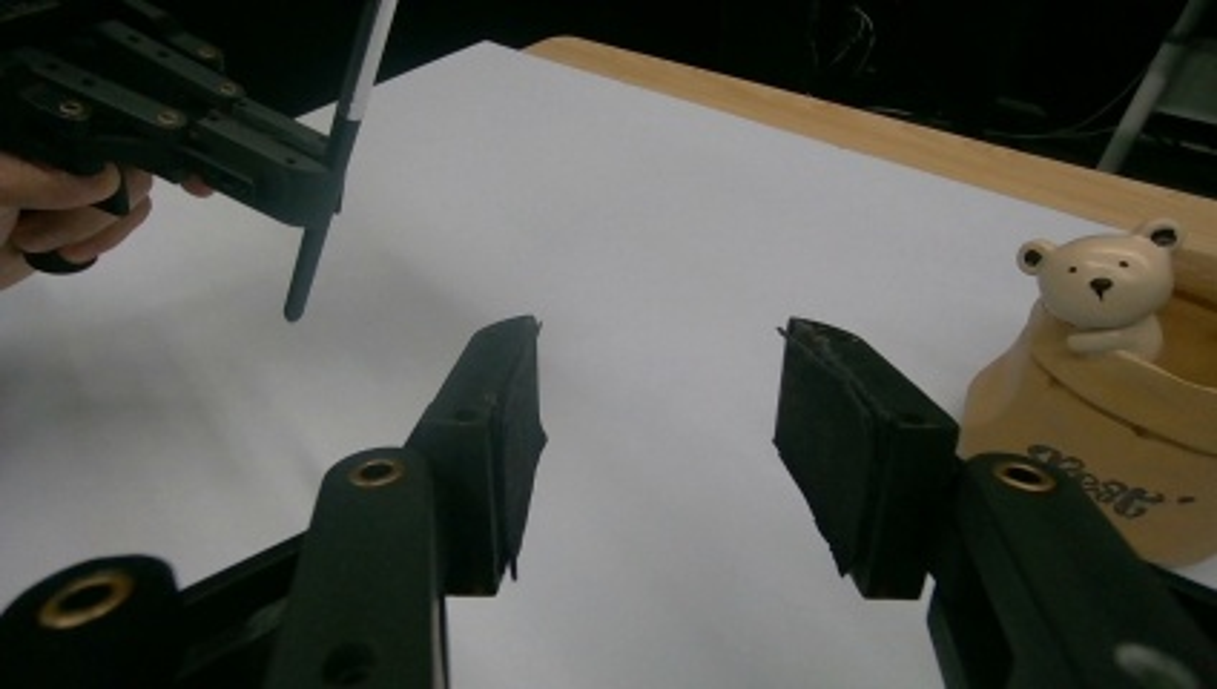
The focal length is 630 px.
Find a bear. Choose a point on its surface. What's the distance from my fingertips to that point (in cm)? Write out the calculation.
Where the fingertips would meet: pixel (656, 380), depth ≈ 11.2 cm
Bear: pixel (1103, 277), depth ≈ 15.9 cm
Ahead = object depth - fingertip depth = 15.9 - 11.2 = 4.7 cm
Right of the fingertips ≈ 11.9 cm
Down from the fingertips ≈ -2.4 cm
Straight-line distance = √(ahead² + right² + down²) = √(4.7² + 11.9² + (-2.4)²) = 13.0 cm
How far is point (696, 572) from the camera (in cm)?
21.6
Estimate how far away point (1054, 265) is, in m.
0.169
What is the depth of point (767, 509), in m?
0.230
